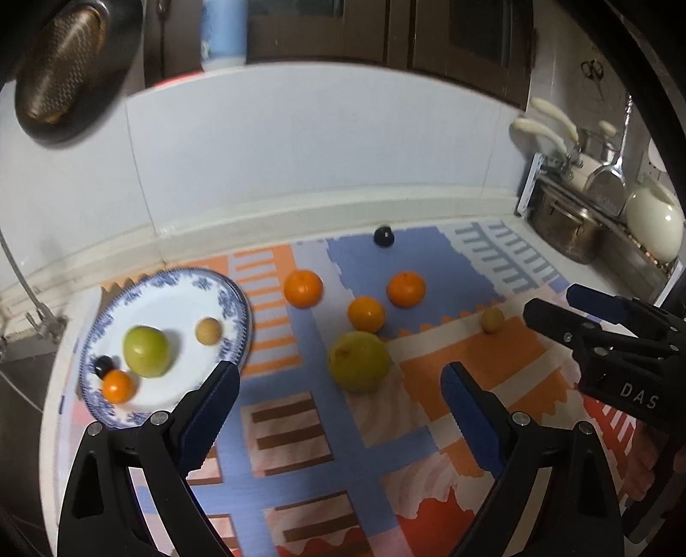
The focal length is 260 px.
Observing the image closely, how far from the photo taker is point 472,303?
0.942 ft

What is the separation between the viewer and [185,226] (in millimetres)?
315

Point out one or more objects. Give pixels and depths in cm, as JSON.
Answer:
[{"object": "big yellow-green fruit", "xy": [359, 361], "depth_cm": 18.1}, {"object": "dark plum", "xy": [383, 235], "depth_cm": 34.8}, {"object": "patterned mat", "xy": [299, 429], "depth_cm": 18.0}, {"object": "green fruit", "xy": [145, 351], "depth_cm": 17.5}, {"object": "blue-rimmed plate", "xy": [233, 300], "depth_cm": 25.9}, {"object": "small tan fruit", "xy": [491, 320], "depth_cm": 24.4}]

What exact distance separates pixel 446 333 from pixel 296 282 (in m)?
0.16

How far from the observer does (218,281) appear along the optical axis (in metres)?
0.28

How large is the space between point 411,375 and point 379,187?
0.29 m

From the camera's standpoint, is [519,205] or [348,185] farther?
[519,205]

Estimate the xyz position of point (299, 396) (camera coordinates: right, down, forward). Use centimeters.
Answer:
(-3.3, 8.6, 20.0)

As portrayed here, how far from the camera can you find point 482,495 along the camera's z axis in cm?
13.3

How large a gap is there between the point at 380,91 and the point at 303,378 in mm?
358

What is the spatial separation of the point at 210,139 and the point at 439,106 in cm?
33.0

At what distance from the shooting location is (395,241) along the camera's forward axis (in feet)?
1.22

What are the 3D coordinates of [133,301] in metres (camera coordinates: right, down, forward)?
(-0.256, 0.013, 0.254)

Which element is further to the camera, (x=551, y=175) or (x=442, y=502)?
(x=551, y=175)

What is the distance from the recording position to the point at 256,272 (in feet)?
1.02

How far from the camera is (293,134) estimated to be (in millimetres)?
289

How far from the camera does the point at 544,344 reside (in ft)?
0.78

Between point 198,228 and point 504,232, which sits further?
point 504,232
